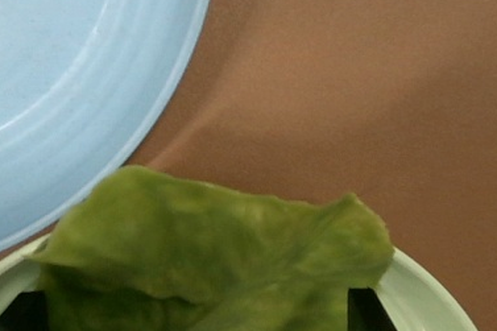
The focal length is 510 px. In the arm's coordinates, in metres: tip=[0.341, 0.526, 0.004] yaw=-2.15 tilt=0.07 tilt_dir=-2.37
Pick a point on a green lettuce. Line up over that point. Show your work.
Green lettuce: at (195, 293)
Spot straight below the gripper: (198, 297)
Gap right in the image ~ -0.001 m
Gap up in the image ~ 0.009 m
Image right, in the arm's axes = (cos(yaw), sin(yaw)) = (cos(-2.15), sin(-2.15)) = (-0.547, -0.837)
Image up, in the arm's axes = (-sin(yaw), cos(yaw)) = (0.837, -0.547)
Move = gap right * image right + gap up * image up = -0.001 * (-0.547, -0.837) + 0.009 * (0.837, -0.547) = (0.008, -0.004) m
Goal = tip + move = (0.341, 0.526) + (0.008, -0.004) = (0.349, 0.522) m
Length of the move = sqrt(0.008**2 + (-0.004)**2) = 0.009 m
Lined up before moving (within 0.02 m)? 0.009 < 0.02, so yes
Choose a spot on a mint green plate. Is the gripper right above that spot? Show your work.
Mint green plate: at (430, 319)
Spot straight below the gripper: (198, 297)
Gap right in the image ~ 0.072 m
Gap up in the image ~ -0.004 m
Image right, in the arm's axes = (cos(yaw), sin(yaw)) = (cos(-2.15), sin(-2.15)) = (-0.547, -0.837)
Image up, in the arm's axes = (-sin(yaw), cos(yaw)) = (0.837, -0.547)
Move = gap right * image right + gap up * image up = 0.072 * (-0.547, -0.837) + (-0.004) * (0.837, -0.547) = (-0.043, -0.058) m
Goal = tip + move = (0.341, 0.526) + (-0.043, -0.058) = (0.298, 0.468) m
Length of the move = sqrt((-0.043)**2 + (-0.058)**2) = 0.072 m
Lined up (within 0.02 m)? 0.072 >= 0.02, so no
